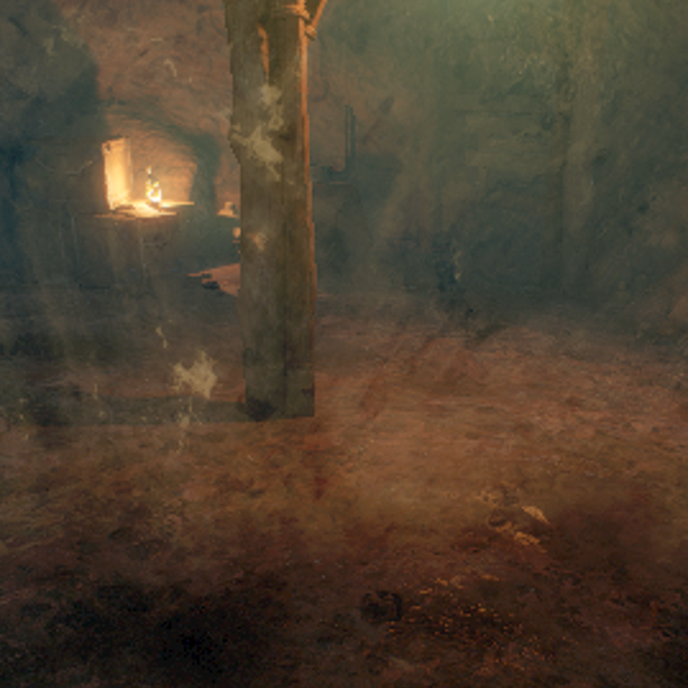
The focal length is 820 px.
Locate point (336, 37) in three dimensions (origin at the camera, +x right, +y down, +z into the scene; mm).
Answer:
(-2, -5133, 14626)

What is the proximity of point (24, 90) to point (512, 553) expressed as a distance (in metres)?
12.5

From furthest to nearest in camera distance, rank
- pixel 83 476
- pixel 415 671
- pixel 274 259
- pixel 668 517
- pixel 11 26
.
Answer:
pixel 11 26 > pixel 274 259 > pixel 83 476 > pixel 668 517 > pixel 415 671

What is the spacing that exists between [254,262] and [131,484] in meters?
1.85

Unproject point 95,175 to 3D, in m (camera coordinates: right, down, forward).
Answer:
(-3.16, -2.15, 11.68)

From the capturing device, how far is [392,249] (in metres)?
13.9

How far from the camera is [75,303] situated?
32.5 feet

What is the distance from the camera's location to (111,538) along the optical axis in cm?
481

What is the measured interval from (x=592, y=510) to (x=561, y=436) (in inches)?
49.0

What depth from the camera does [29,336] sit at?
349 inches

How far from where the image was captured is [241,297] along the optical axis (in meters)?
6.46

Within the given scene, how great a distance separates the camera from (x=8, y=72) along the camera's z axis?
46.1 ft

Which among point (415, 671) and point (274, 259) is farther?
point (274, 259)

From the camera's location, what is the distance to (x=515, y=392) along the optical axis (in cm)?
712

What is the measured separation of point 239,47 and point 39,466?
3115 millimetres

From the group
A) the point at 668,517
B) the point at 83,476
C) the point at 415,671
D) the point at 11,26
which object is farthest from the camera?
the point at 11,26

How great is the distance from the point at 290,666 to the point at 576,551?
70.9 inches

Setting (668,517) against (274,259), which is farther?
(274,259)

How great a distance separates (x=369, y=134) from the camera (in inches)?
588

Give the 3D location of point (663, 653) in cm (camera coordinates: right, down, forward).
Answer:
(147, 143, 347)

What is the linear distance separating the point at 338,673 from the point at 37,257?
33.4ft

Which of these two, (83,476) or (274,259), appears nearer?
(83,476)

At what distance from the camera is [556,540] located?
14.8 feet
